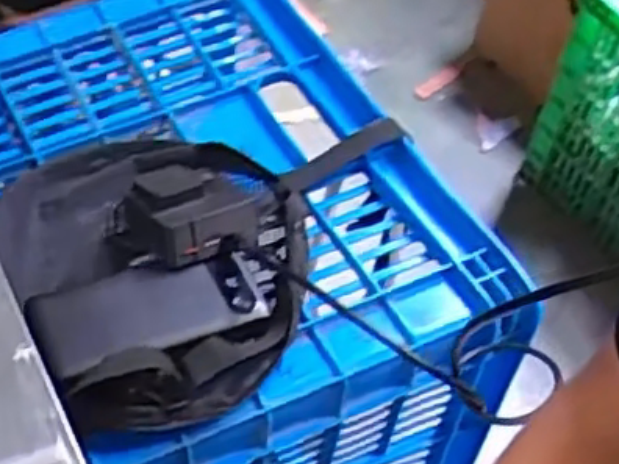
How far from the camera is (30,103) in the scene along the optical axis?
29.07 inches

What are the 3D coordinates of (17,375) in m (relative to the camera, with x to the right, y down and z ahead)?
(-0.157, 0.078, 0.470)

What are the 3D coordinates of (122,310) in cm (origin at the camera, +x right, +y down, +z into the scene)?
(-12.3, 5.1, 58.2)

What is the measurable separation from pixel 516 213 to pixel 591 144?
0.571 feet

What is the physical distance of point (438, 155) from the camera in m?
1.703

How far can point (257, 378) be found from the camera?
0.591 m

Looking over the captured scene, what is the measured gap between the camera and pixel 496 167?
1.697m

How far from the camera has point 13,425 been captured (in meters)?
0.447

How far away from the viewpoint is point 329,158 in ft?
2.384

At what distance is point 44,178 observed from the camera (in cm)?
67.2

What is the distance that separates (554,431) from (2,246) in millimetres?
420

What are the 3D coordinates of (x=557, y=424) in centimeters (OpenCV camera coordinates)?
(10.8, 8.6, 42.6)

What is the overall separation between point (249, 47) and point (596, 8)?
684 millimetres

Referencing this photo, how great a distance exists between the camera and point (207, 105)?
2.525ft

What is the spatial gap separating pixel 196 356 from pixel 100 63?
324 mm

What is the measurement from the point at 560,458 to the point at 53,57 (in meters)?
0.553

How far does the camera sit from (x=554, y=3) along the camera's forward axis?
1611 millimetres
